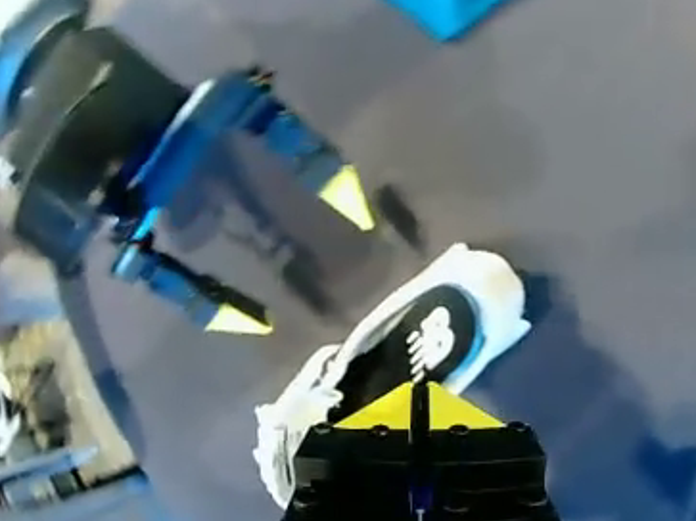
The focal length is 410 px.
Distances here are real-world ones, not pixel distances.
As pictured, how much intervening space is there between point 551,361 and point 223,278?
1.076 feet

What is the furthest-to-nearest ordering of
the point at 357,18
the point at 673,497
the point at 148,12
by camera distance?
1. the point at 148,12
2. the point at 357,18
3. the point at 673,497

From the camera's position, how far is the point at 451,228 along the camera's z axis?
334 mm

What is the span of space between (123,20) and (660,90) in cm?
81.3

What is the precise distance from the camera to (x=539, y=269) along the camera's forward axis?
0.305 m

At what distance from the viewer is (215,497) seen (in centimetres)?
41.7

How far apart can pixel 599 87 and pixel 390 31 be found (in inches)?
8.46

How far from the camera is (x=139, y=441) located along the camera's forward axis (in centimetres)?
46.6

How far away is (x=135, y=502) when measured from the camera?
684mm

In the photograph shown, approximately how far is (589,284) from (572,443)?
0.468 feet

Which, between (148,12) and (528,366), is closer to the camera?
(528,366)

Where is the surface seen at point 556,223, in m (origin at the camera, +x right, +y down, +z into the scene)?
(0.171, -0.030, 0.301)

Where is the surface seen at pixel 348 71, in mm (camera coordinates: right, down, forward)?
(-5, -189, 378)

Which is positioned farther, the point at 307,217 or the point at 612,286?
the point at 307,217

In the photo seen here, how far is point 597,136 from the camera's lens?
11.38 inches

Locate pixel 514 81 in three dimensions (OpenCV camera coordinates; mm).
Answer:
(146, -163, 317)

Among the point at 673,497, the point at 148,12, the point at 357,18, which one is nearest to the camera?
the point at 673,497

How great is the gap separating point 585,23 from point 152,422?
675 mm

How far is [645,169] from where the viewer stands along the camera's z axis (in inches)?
10.71

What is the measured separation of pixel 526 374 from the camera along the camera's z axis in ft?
1.000

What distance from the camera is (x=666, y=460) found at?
0.249 m

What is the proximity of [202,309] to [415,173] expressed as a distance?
0.217 m

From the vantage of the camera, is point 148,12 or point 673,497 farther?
point 148,12
